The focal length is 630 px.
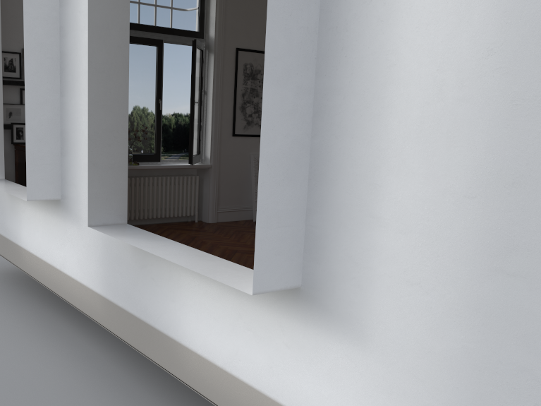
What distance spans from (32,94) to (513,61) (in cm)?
409

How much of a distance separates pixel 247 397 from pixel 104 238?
1.94 meters

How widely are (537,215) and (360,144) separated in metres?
0.82

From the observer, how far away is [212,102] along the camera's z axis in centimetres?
942

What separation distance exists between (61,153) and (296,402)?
129 inches

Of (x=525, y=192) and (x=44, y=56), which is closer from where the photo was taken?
(x=525, y=192)

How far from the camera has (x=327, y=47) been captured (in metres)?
2.81

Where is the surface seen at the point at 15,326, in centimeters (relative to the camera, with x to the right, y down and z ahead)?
(-243, 118, 580)

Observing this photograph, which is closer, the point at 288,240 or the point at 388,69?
the point at 388,69

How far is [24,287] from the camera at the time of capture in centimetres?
709

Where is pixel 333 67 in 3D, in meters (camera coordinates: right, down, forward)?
(0.28, -0.59, 2.79)

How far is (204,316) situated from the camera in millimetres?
3691

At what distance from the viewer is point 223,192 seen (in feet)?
32.0

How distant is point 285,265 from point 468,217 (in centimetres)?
93

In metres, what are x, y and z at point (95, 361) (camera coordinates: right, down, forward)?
(-1.46, 1.32, 5.11)

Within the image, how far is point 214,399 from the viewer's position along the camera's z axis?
144 inches

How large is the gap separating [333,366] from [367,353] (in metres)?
0.23

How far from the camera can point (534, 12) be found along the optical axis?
209 cm

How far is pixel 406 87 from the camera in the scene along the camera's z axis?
2.49 metres

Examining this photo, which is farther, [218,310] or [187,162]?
[187,162]

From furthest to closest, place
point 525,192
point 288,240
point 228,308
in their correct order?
point 228,308 > point 288,240 > point 525,192

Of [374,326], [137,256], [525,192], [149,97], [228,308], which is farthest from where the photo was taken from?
[149,97]

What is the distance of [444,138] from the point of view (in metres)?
2.37
